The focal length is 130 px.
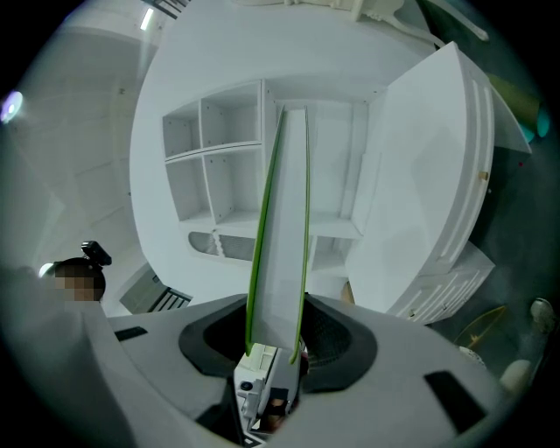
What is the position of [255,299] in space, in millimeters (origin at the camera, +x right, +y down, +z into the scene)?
(-19, 57, 90)

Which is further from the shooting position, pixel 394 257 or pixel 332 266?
pixel 332 266

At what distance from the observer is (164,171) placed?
0.89 metres

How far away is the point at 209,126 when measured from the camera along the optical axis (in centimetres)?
54.7

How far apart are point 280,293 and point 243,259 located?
2.561 feet

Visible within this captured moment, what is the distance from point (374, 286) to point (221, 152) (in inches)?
35.58

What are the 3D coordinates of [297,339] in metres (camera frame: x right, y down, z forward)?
(0.012, 0.084, 0.077)

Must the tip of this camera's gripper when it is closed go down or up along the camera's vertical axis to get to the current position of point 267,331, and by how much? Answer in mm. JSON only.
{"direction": "down", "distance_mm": 27}

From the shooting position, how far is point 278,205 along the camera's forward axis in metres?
0.11

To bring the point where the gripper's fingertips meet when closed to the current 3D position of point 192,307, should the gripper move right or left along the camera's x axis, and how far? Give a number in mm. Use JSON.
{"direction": "left", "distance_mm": 48}

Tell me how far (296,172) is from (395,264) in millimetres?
464

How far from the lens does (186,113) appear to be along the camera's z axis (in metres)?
0.54

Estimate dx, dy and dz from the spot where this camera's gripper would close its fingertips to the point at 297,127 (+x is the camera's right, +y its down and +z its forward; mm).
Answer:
(26, -160, 22)

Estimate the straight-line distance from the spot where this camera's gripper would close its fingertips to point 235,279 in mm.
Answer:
1413

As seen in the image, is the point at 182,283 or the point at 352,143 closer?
the point at 352,143

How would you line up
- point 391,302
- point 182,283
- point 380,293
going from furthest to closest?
point 182,283, point 380,293, point 391,302

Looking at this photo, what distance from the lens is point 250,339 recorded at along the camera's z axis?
0.08 m

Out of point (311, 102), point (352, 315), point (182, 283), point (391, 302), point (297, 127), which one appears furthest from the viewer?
point (182, 283)

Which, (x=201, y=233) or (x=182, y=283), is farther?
(x=182, y=283)

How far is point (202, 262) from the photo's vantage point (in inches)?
51.54

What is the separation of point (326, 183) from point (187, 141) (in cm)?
97.6

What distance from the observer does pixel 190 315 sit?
57 mm

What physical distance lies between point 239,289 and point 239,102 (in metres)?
1.68

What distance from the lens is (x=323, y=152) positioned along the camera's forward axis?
675mm

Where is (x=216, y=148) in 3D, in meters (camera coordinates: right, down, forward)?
(-0.297, -0.351, 0.536)

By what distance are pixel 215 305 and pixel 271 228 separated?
69 mm

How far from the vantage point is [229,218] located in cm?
80.8
